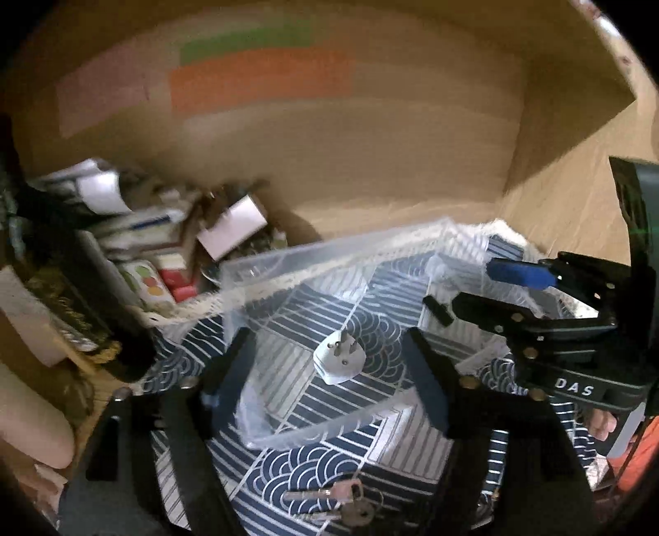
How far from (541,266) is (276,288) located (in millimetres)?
245

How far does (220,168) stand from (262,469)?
304 mm

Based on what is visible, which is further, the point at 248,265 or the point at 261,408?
the point at 248,265

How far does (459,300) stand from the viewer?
0.145 metres

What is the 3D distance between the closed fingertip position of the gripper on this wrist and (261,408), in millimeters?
114

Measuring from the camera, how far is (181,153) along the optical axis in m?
0.234

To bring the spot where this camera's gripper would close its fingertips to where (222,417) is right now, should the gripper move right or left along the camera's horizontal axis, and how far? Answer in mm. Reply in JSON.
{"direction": "left", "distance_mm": 37}

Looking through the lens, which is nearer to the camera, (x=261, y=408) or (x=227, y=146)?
(x=261, y=408)

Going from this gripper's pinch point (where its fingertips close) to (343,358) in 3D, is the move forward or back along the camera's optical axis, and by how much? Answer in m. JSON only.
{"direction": "forward", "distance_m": 0.061}

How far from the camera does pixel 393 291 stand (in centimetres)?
28.6

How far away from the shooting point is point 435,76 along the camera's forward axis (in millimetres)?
233

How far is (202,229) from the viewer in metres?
0.233

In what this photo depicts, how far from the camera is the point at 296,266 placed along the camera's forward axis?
0.825 ft

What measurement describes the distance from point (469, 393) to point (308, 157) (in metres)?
0.285

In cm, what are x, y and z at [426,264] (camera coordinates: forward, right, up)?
(31.3, 12.6, 0.3)

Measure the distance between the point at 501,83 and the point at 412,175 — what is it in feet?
0.740

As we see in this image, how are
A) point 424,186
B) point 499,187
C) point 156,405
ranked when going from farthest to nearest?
1. point 499,187
2. point 424,186
3. point 156,405

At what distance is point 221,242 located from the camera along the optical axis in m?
0.241

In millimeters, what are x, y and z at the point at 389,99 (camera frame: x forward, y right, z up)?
(251, 73, 200)

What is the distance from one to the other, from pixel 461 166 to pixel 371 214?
0.169 m

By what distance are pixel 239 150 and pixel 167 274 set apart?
0.156 meters

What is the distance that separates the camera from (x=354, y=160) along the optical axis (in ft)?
0.980

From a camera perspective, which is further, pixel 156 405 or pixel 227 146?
pixel 227 146

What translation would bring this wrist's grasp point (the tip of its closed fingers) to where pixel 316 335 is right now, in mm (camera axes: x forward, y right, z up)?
(112, -13, -33)

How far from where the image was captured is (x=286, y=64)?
0.659 feet

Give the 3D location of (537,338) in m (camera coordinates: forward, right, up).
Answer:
(0.092, 0.105, -0.036)

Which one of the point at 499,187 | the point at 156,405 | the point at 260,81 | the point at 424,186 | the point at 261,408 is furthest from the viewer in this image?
the point at 499,187
